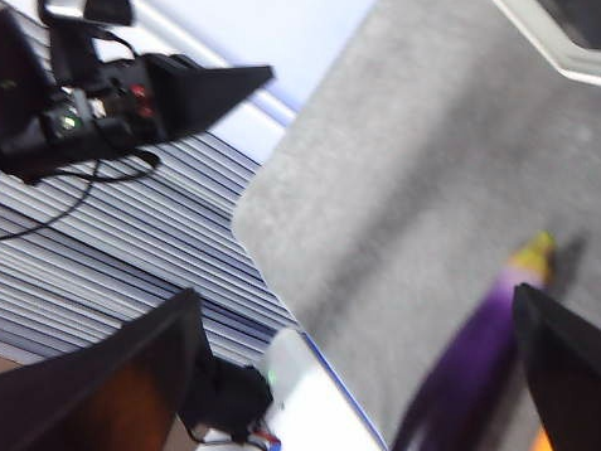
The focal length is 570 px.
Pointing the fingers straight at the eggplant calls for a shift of 8 cm right and 19 cm down.
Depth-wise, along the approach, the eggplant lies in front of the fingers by 21 cm.
